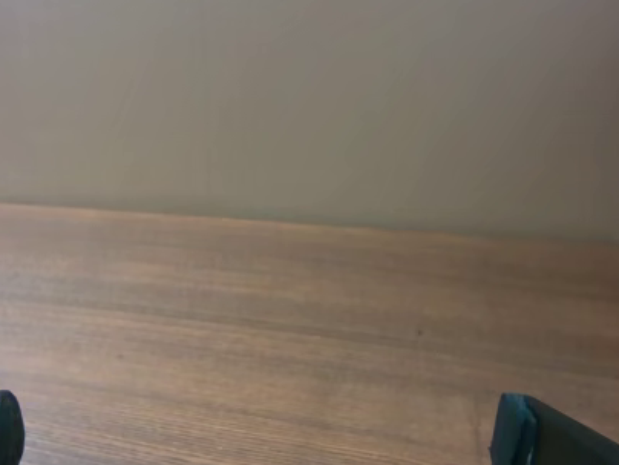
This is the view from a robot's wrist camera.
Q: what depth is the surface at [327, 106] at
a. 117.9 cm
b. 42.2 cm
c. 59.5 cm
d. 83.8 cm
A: c
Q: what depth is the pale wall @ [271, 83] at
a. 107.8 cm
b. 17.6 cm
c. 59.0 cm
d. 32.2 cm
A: c
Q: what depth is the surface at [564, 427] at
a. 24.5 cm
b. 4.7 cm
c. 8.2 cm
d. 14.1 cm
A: c
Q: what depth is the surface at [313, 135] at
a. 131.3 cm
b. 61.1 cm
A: b
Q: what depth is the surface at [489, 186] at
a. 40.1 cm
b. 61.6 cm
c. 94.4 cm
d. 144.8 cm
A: b
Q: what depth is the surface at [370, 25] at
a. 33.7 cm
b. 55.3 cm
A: b
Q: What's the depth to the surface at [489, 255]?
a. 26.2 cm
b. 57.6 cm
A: b
